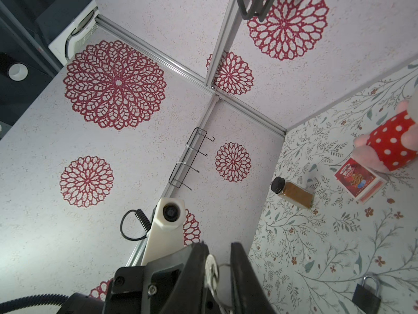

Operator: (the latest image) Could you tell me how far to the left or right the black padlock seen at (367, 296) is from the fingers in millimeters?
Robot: 231 mm right.
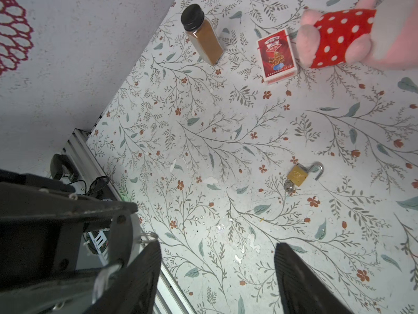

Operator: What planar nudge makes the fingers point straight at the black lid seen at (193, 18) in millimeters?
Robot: 41 mm left, 148 mm up.
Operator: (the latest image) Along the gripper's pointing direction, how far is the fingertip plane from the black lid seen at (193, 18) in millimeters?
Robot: 323 mm.
